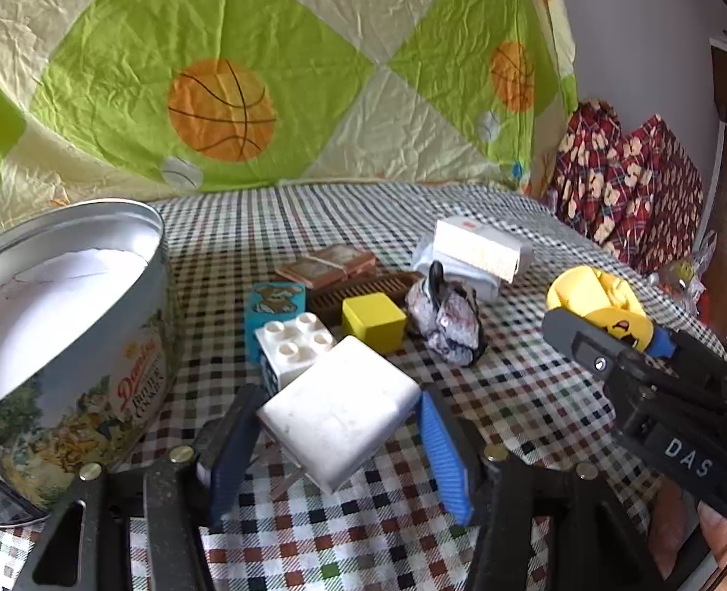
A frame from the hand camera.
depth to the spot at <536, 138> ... 0.631 m
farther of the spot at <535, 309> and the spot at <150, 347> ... the spot at <535, 309>
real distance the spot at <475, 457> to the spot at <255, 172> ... 0.485 m
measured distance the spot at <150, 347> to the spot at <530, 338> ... 0.247 m
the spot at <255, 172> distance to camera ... 0.456 m
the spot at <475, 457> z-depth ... 0.074 m
